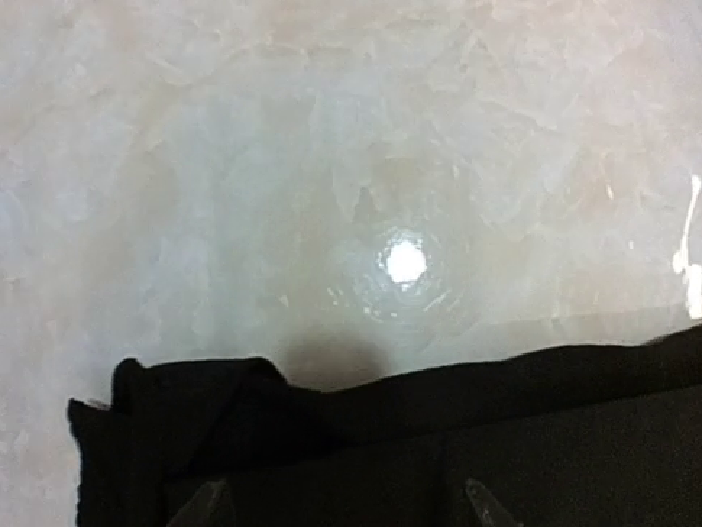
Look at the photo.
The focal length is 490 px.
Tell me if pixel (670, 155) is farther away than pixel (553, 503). yes
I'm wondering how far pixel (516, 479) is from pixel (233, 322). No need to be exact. 5 inches
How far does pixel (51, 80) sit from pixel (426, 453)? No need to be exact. 9 inches
